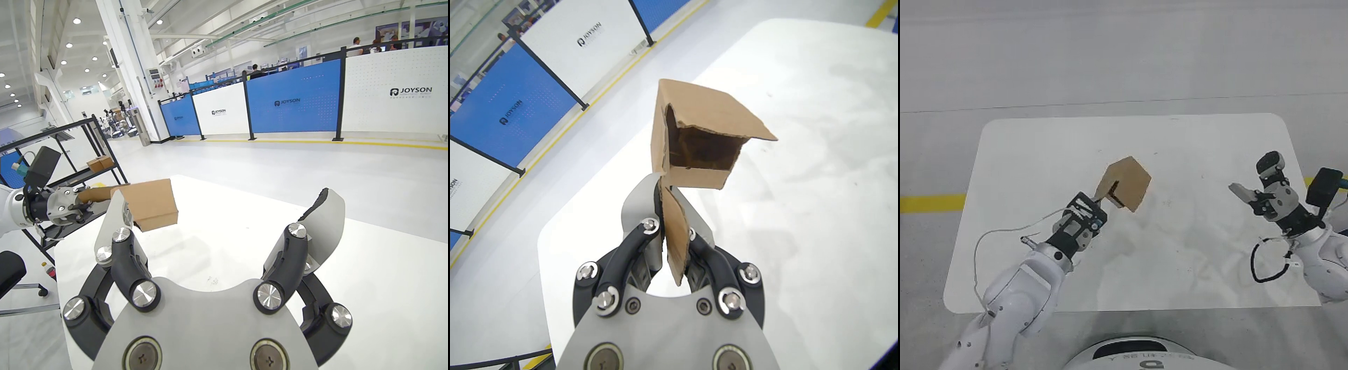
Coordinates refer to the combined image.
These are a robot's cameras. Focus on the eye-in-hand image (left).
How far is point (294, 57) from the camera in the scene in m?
3.92

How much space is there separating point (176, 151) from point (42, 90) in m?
4.47

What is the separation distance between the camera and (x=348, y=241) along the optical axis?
1.127 feet

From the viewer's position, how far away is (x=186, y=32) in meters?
4.83

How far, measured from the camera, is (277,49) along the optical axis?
4087mm

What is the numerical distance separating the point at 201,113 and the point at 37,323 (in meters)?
3.75

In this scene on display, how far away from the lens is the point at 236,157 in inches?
103.58

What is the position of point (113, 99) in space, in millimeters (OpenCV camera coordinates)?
(-3097, -2638, 5126)

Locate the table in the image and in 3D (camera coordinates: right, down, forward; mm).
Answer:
(245, 245), at (77, 151, 409)

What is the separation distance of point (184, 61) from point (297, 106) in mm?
4669

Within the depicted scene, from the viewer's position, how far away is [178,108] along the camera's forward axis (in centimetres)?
402.0

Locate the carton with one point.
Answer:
(150, 203)

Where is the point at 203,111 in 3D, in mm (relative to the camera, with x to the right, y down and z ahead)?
(-242, -1578, 3643)

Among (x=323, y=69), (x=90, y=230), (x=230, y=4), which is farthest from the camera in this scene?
(x=230, y=4)

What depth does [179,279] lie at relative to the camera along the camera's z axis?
0.38 metres

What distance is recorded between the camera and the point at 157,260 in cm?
44.0

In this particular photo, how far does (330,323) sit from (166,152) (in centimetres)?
405.8

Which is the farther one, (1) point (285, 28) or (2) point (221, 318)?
(1) point (285, 28)

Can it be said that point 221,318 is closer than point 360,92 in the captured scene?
Yes
